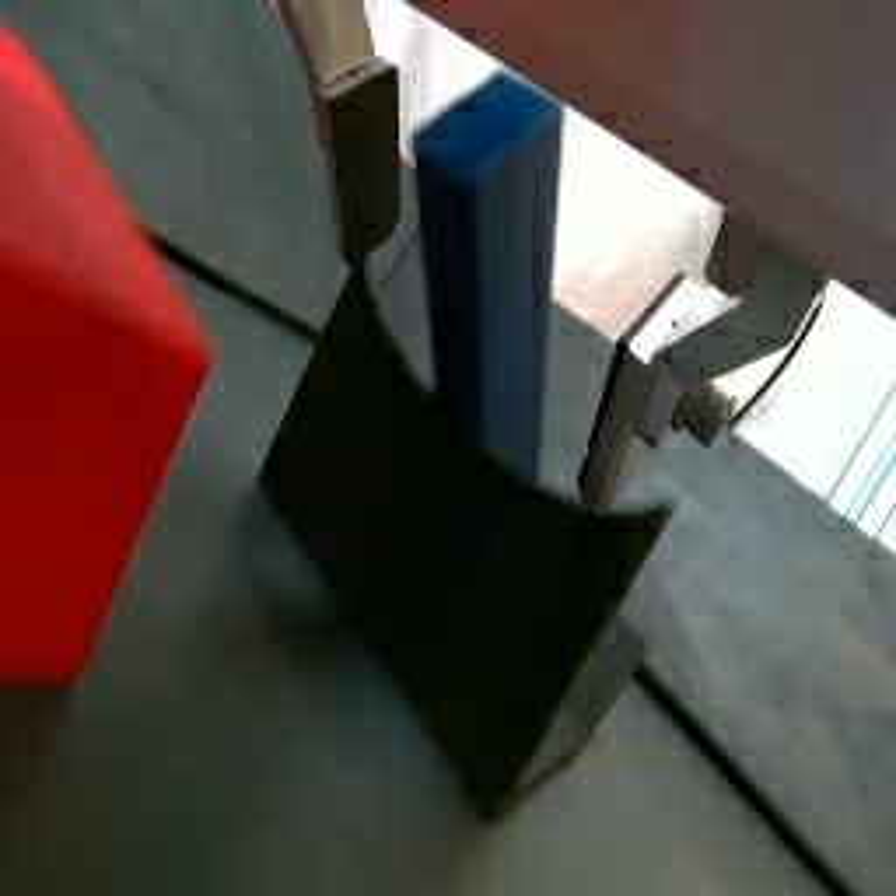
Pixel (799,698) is 0.048 metres above the table.
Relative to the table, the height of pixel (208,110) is 0.075 metres.
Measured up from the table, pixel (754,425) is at 0.174 metres.
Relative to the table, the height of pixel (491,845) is 0.000 metres.
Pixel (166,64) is 0.079 metres above the table.
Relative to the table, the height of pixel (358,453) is 0.031 metres.
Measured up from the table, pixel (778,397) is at 0.202 metres.
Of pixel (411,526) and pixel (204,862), pixel (204,862) is lower.
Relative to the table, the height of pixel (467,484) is 0.047 metres.
